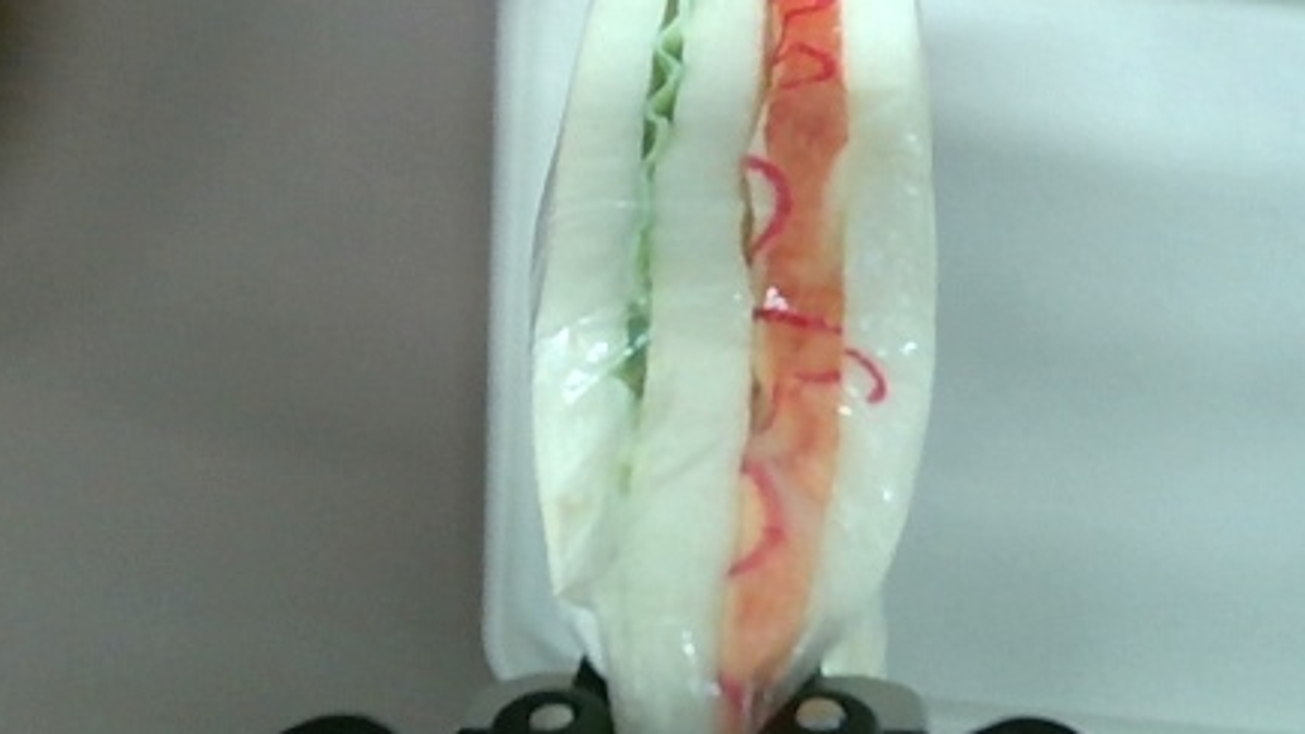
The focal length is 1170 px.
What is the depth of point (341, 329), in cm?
36.1
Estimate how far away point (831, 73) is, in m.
0.16
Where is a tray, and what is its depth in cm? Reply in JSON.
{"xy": [1279, 386], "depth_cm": 35.7}
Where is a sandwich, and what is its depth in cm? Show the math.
Location: (738, 293)
Opposite edges: (533, 418), (927, 418)
Size in pixels = 927 - 533 = 394 px
Physical size ≈ 4.6 cm
Distance from the camera = focal length * physical size / size in pixels = 1170 * 4.6 / 394 = 13.7 cm
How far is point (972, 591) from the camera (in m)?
0.38
